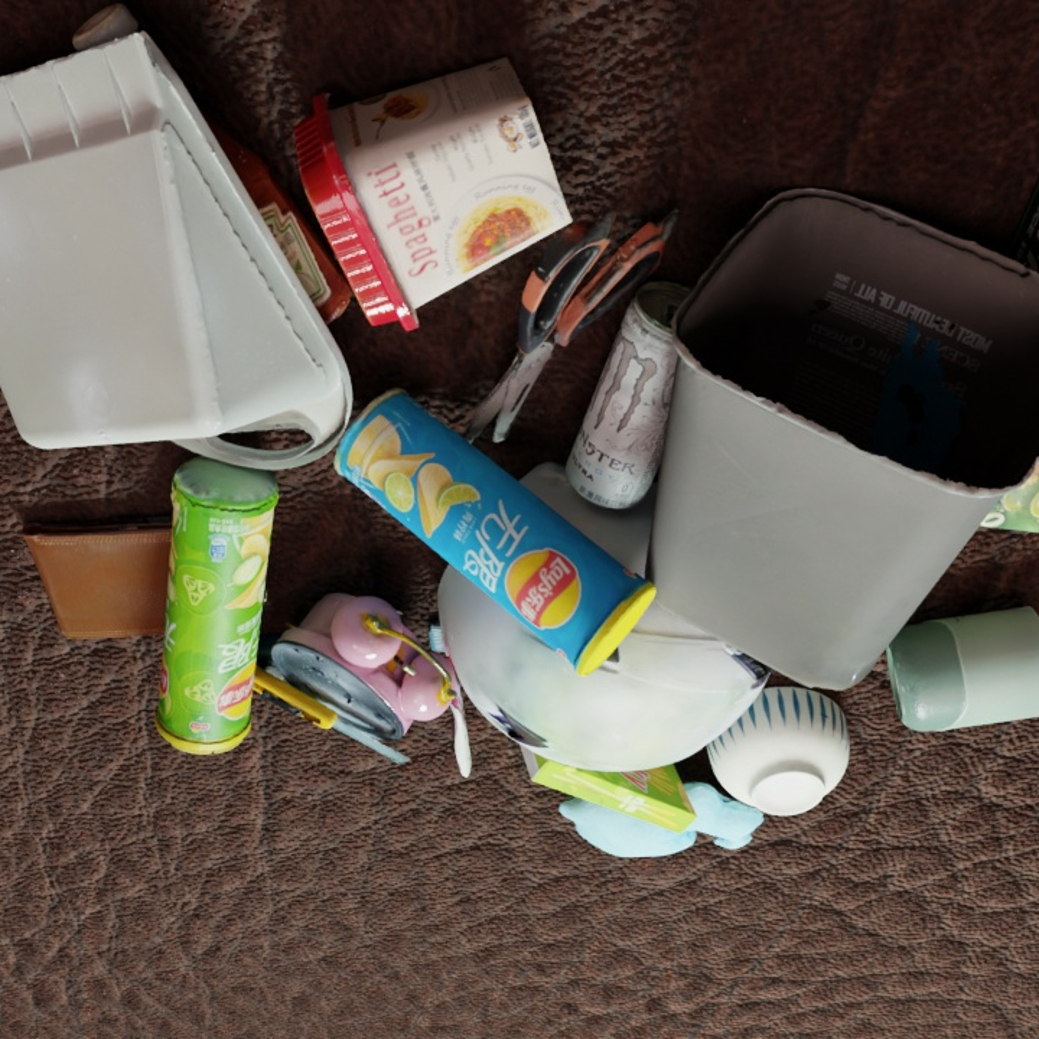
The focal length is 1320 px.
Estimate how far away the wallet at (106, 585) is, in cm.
98.3
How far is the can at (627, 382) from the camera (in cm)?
84.3
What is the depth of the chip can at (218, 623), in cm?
94.1
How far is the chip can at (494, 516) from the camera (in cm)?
83.3
